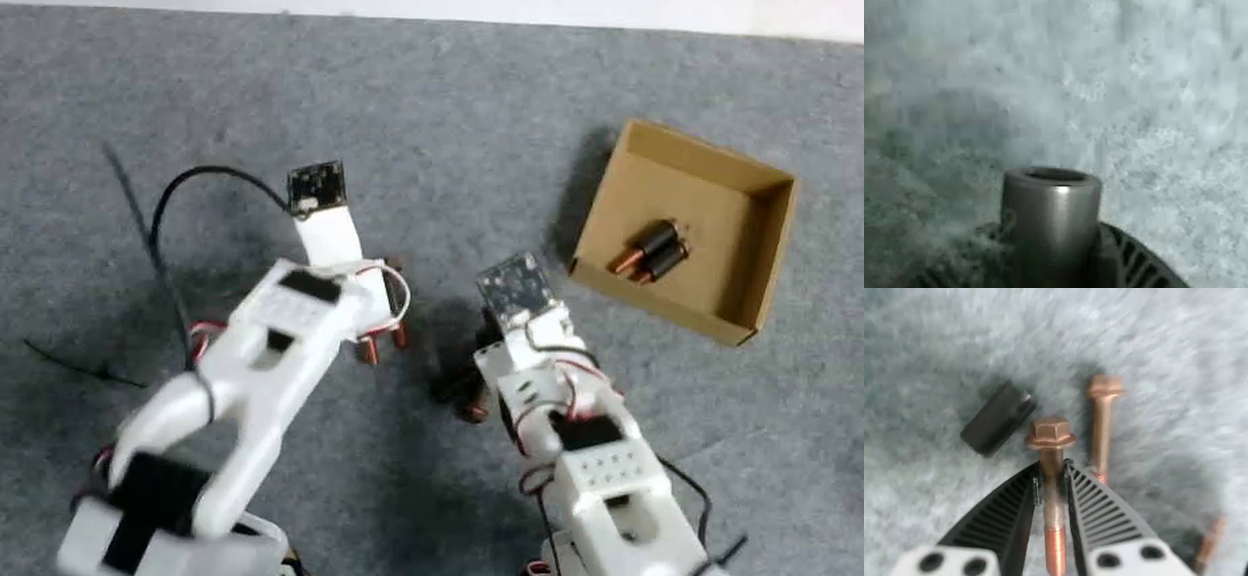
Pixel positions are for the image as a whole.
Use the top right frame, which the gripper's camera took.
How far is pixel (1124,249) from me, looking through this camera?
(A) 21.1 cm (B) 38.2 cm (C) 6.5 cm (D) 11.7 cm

D

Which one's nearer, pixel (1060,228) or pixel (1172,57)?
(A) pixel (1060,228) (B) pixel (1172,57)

A

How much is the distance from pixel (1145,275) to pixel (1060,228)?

1.7 cm

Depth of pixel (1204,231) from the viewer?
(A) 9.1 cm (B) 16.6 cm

B

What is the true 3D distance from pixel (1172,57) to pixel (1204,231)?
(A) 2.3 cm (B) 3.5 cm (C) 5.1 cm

C

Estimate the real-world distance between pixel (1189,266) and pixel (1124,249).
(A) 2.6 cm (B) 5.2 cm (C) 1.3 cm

B

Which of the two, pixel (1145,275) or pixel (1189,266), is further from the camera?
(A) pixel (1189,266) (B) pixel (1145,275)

A

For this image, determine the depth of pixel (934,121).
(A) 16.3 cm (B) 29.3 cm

A

